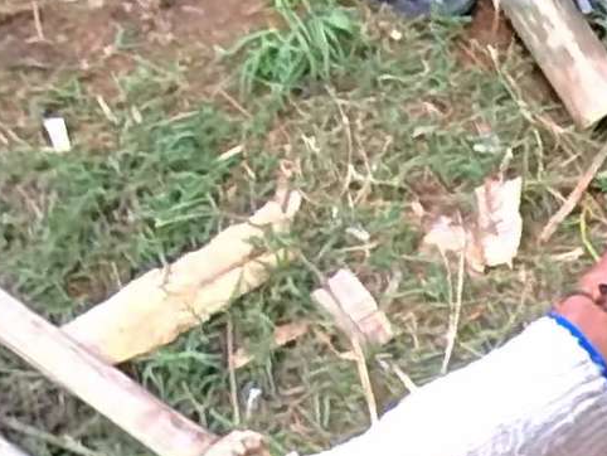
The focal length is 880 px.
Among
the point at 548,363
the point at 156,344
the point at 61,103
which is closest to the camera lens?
the point at 548,363

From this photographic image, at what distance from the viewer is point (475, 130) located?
0.768 m

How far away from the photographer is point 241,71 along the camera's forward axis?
761mm

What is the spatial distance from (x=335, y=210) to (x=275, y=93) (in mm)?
115

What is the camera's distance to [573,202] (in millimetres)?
734

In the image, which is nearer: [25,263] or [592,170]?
[25,263]

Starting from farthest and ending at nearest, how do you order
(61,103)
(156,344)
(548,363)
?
(61,103)
(156,344)
(548,363)

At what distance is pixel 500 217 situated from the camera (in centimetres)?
73.0

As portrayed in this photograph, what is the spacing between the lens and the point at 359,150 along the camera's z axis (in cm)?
75.4

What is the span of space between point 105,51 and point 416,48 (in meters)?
0.272

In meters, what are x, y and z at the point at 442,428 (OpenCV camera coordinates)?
(0.058, 0.082, 0.364)

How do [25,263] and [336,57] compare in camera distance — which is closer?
[25,263]

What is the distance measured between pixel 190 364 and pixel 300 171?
0.183 meters

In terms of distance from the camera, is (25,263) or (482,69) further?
(482,69)

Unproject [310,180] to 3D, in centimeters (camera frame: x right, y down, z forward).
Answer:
(0.6, -4.0, 73.2)

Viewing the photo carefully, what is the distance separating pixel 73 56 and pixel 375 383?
1.232 ft

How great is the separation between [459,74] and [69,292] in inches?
14.90

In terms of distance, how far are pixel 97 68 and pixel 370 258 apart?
0.283 meters

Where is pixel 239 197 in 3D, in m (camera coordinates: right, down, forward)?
(-0.051, -0.026, 0.722)

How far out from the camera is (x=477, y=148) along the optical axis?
76.5 cm

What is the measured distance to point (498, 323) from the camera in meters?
0.677

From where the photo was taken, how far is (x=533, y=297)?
0.690 meters

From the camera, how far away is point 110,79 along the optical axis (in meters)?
0.750
